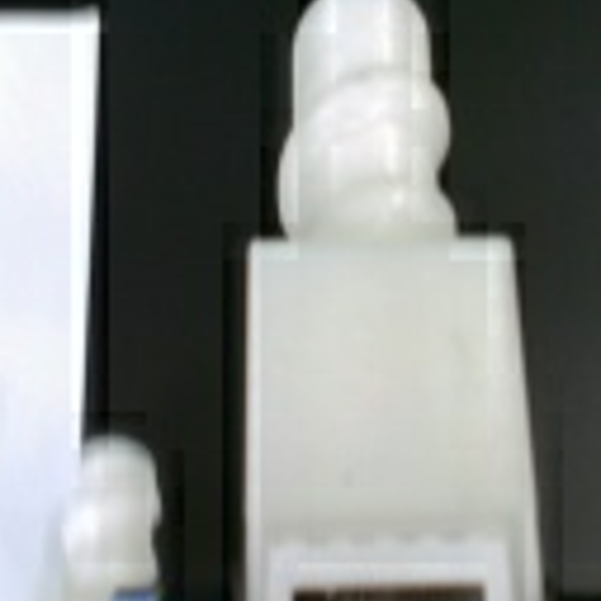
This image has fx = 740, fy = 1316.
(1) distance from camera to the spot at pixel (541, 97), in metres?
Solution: 0.265 meters
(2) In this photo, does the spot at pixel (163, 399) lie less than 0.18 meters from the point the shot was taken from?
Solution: nope
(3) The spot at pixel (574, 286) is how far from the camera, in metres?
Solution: 0.243 meters
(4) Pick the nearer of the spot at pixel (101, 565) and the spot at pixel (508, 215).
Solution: the spot at pixel (101, 565)
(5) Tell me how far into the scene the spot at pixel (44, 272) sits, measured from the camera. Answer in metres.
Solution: 0.237 meters
